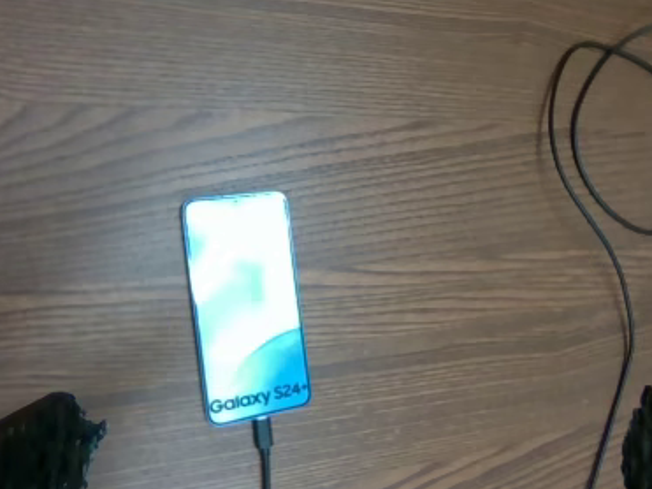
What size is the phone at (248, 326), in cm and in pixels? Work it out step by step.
Physical span ≈ 15.7 cm
Opposite edges: (232, 196), (259, 416)
Span in pixels = sqrt((259 - 232)^2 + (416 - 196)^2) = 222 px
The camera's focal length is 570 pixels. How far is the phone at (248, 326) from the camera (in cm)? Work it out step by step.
Depth = focal length * physical span / span in pixels = 570 * 15.7 / 222 = 40.3 cm
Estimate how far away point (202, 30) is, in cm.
42.1
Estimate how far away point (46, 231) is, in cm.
36.7
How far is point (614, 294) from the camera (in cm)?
56.0
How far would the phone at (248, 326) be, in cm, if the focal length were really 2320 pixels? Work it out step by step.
Depth = focal length * physical span / span in pixels = 2320 * 15.7 / 222 = 164.1 cm
